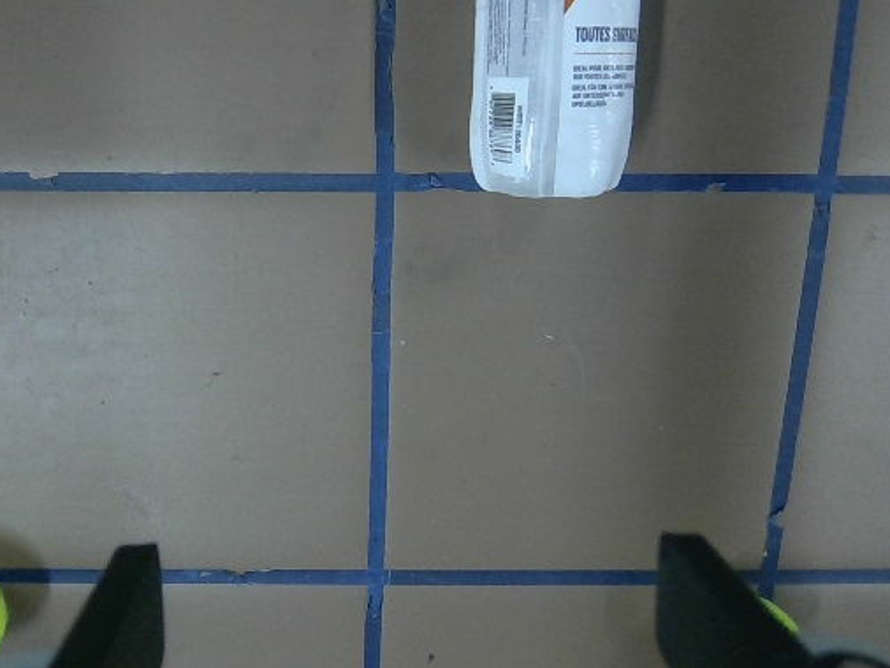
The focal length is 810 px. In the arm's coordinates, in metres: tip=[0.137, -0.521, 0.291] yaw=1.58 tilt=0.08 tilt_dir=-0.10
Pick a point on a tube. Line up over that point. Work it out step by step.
Tube: at (560, 18)
Spot straight below the gripper: (370, 278)
Offset right in the picture ≈ 0.080 m
Offset up in the picture ≈ 0.128 m
Picture right, in the arm's axes = (cos(yaw), sin(yaw)) = (cos(1.58), sin(1.58)) = (-0.009, 1.000)
Picture up, in the arm's axes = (-sin(yaw), cos(yaw)) = (-1.000, -0.009)
Move = offset right × picture right + offset up × picture up = 0.080 × (-0.009, 1.000) + 0.128 × (-1.000, -0.009) = (-0.129, 0.079) m
Goal = tip + move = (0.137, -0.521) + (-0.129, 0.079) = (0.008, -0.442) m
Length of the move = √((-0.129)² + 0.079²) = 0.151 m
Lined up to begin with (within 0.02 m)? 0.151 ≥ 0.02, so no
